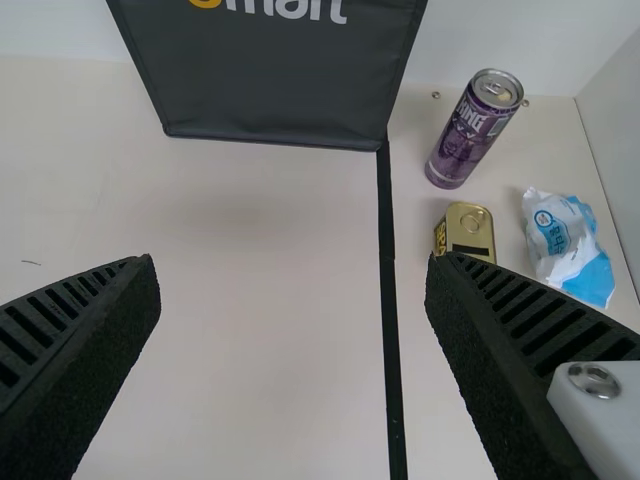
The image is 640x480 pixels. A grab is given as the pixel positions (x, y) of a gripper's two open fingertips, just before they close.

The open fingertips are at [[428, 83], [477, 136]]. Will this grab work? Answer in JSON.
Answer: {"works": false, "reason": "slips"}

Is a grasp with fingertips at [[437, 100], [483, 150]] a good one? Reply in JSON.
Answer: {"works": false, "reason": "slips"}

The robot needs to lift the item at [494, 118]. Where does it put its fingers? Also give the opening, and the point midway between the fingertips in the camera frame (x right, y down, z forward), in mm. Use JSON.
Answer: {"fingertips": [[452, 93], [517, 127]], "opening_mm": 78, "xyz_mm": [177, -140, 423]}

